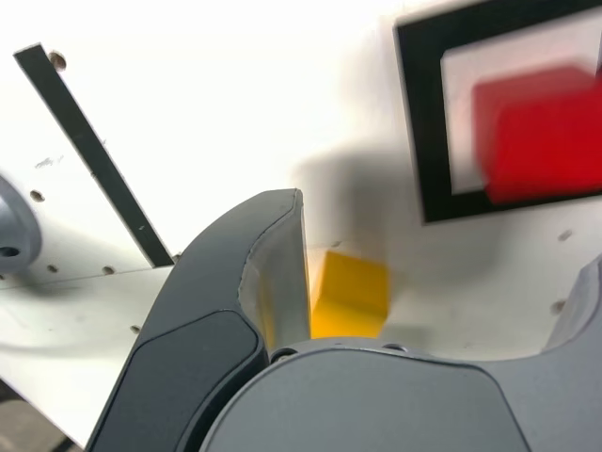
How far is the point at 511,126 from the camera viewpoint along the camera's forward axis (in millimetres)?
134

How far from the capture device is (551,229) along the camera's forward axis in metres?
0.199

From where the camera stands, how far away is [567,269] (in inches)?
8.34

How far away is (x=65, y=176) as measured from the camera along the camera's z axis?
23.3cm

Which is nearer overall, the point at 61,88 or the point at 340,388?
the point at 340,388

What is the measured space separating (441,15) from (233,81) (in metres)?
0.098

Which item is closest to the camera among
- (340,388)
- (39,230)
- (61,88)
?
(340,388)

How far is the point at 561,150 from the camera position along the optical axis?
5.26 inches

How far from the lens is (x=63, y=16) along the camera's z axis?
0.178m

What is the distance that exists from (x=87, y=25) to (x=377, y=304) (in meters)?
0.209

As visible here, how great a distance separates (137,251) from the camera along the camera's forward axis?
0.858ft

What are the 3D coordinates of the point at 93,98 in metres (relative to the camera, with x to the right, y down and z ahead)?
(-0.112, -0.070, 0.200)

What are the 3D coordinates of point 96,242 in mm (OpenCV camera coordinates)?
(-145, 11, 263)

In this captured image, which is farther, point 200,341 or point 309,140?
point 309,140

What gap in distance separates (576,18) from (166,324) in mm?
186

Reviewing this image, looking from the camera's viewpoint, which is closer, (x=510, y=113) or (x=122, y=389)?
(x=122, y=389)

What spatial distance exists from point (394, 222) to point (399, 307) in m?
0.069

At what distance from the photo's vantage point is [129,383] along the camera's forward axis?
0.065m

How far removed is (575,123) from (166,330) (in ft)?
0.487

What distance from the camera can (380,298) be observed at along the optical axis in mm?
213

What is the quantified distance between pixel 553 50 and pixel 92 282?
325mm

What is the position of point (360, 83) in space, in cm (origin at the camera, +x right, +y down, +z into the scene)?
(3.0, -6.8, 17.3)

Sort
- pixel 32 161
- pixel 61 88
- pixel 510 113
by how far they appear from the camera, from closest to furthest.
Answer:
pixel 510 113
pixel 61 88
pixel 32 161
